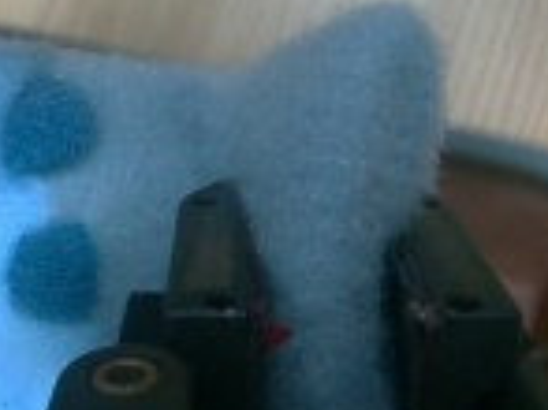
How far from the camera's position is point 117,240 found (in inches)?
4.17

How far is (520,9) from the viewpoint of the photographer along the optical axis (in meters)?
0.233

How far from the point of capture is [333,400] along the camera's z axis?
0.073 metres

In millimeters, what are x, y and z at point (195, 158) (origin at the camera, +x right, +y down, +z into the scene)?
(-11, -6, 108)

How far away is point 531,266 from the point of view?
0.652ft

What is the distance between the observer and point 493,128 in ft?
0.744

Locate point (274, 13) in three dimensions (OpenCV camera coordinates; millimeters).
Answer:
(0, -61, 259)

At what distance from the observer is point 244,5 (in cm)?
26.3

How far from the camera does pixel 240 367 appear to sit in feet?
0.222

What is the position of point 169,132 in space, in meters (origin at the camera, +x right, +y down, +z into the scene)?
(-0.014, -0.010, 0.110)

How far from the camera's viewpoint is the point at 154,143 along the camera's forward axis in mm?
109

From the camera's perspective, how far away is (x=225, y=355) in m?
0.068
